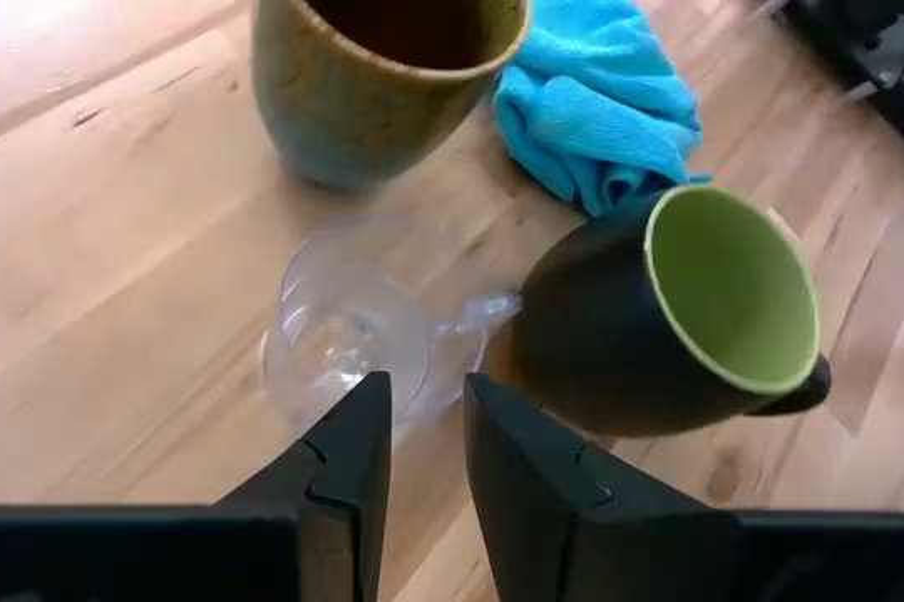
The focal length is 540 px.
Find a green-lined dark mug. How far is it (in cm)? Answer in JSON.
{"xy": [667, 328], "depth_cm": 19.1}
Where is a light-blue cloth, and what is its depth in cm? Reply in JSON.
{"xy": [595, 102], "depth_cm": 30.4}
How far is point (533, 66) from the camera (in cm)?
31.9
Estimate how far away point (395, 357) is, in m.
0.269
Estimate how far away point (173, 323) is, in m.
0.241
